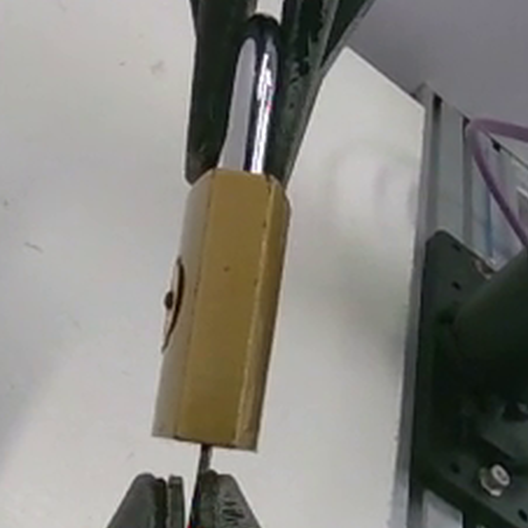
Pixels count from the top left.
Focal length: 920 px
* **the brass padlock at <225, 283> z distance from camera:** 5 in
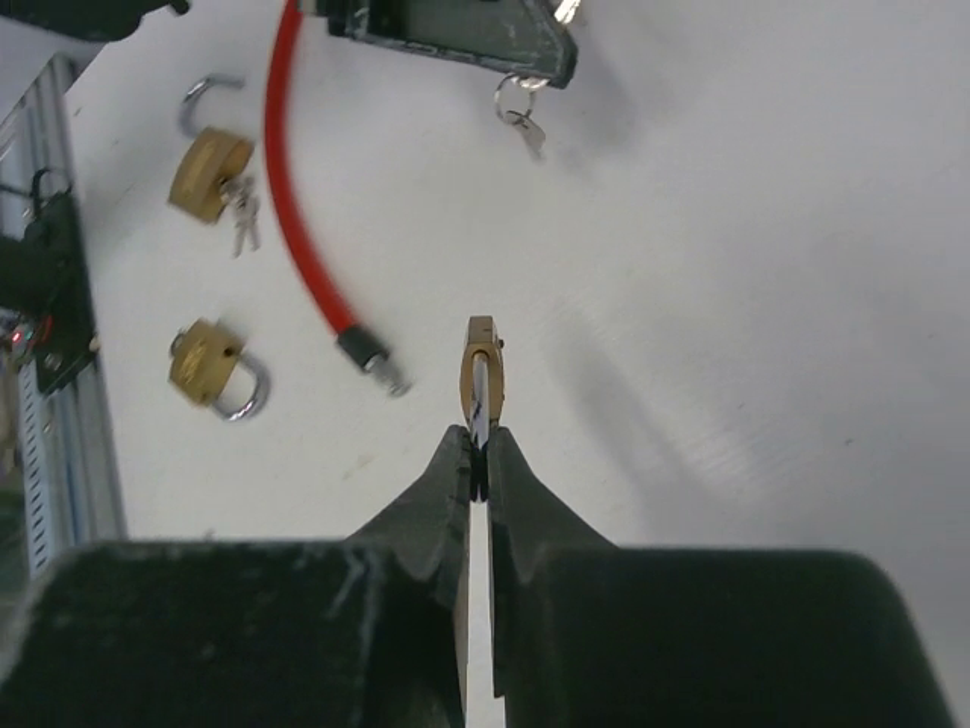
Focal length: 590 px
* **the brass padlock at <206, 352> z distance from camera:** 15 in
